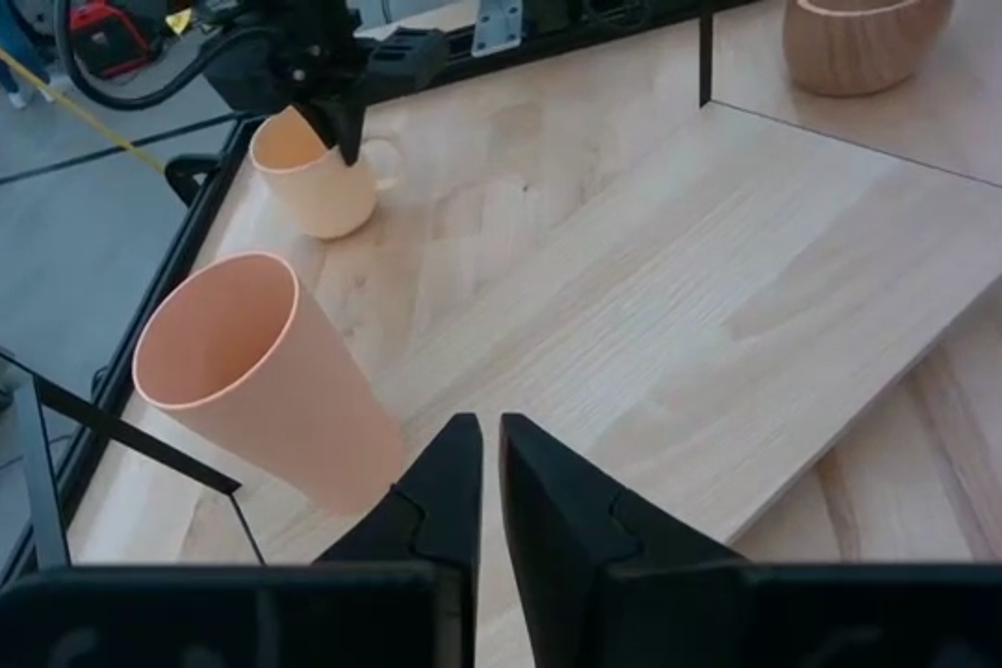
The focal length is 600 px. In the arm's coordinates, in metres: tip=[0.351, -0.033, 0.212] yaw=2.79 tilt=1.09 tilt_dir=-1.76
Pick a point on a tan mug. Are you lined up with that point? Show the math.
Tan mug: at (325, 192)
Where the gripper would land if lowered straight down: (601, 664)
Offset right in the picture ≈ -0.150 m
Offset up in the picture ≈ 0.343 m
Picture right, in the arm's axes = (cos(yaw), sin(yaw)) = (cos(2.79), sin(2.79)) = (-0.939, 0.344)
Picture up, in the arm's axes = (-sin(yaw), cos(yaw)) = (-0.344, -0.939)
Move = offset right * picture right + offset up * picture up = -0.150 * (-0.939, 0.344) + 0.343 * (-0.344, -0.939) = (0.023, -0.374) m
Goal = tip + move = (0.351, -0.033) + (0.023, -0.374) = (0.374, -0.407) m
Distance to move = sqrt(0.023^2 + (-0.374)^2) = 0.375 m
Lined up (within 0.02 m)? 0.375 >= 0.02, so no
